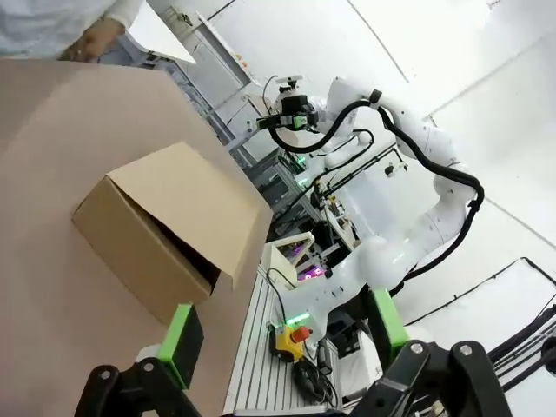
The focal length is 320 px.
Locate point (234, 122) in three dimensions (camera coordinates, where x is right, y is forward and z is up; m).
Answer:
(-0.562, 3.766, 1.128)

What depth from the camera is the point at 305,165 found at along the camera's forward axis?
2910 mm

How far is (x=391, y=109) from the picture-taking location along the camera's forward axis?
75.9cm

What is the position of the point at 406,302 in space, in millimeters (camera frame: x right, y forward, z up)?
(1417, 3235, -1003)

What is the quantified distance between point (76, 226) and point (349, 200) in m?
2.650

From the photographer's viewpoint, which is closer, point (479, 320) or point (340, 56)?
point (479, 320)

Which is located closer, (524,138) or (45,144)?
(45,144)

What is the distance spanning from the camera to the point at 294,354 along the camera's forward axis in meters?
0.784

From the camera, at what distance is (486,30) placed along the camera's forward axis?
3223 mm

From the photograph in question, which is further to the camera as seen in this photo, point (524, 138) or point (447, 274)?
point (524, 138)

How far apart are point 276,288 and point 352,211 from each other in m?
1.869

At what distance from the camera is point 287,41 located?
3691mm

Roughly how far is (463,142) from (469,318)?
267.7 centimetres

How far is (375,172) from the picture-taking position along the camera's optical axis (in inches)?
120.99

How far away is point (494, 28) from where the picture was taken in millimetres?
3182

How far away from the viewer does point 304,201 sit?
2.607m

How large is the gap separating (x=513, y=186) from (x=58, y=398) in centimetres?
458.7

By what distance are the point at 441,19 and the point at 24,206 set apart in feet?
15.475

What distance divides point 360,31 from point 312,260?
301.1cm

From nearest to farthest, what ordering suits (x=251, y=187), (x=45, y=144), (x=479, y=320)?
(x=45, y=144), (x=251, y=187), (x=479, y=320)

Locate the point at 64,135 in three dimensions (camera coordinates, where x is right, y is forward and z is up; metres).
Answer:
(-0.310, 0.371, 0.111)

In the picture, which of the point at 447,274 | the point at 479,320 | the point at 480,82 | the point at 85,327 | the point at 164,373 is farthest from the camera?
the point at 480,82

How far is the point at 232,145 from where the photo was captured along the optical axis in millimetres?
2508
